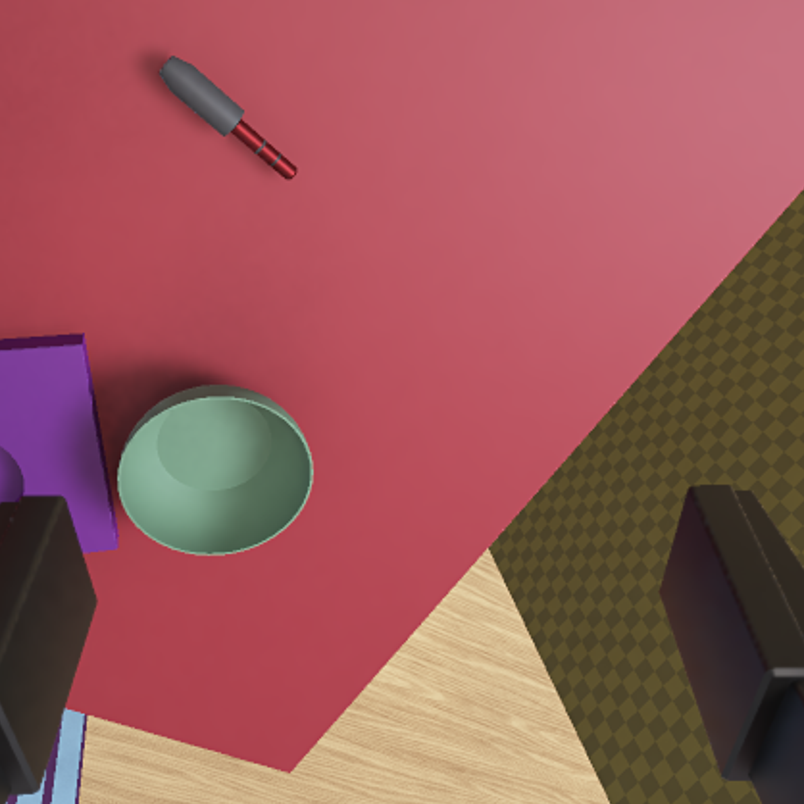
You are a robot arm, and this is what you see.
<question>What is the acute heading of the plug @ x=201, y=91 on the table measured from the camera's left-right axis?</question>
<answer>~45 deg</answer>
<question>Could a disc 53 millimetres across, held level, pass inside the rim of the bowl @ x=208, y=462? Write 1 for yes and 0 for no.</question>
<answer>1</answer>
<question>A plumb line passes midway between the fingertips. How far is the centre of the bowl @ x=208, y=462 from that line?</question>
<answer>~147 millimetres</answer>
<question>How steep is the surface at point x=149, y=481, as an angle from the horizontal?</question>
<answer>~50 deg</answer>
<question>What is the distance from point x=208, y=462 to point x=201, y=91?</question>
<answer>~165 millimetres</answer>
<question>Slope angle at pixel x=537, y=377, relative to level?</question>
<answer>~0 deg</answer>
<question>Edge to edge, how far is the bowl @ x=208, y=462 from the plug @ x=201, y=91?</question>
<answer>~87 millimetres</answer>
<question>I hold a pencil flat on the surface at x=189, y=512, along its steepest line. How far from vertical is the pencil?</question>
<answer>~37 deg</answer>
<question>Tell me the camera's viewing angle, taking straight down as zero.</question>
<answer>~33 deg</answer>
